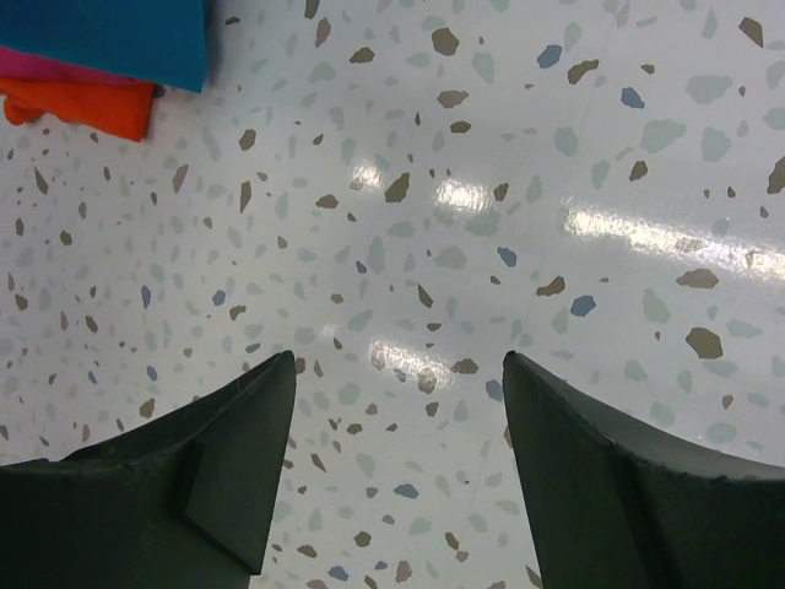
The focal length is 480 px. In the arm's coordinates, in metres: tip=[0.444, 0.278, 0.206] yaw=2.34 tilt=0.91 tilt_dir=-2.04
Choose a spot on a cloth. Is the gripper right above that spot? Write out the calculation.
Cloth: pixel (113, 109)
Where the gripper would land: (508, 319)
Offset right in the picture: about -0.334 m
Offset up in the picture: about 0.174 m
Picture right, in the arm's axes = (cos(yaw), sin(yaw)) = (cos(2.34), sin(2.34)) = (-0.696, 0.718)
Picture up, in the arm's axes = (-sin(yaw), cos(yaw)) = (-0.718, -0.696)
Move = offset right * picture right + offset up * picture up = -0.334 * (-0.696, 0.718) + 0.174 * (-0.718, -0.696) = (0.108, -0.361) m
Goal = tip + move = (0.444, 0.278) + (0.108, -0.361) = (0.552, -0.083) m
Distance to move = sqrt(0.108^2 + (-0.361)^2) = 0.377 m
Lined up (within 0.02 m)? 0.377 >= 0.02, so no
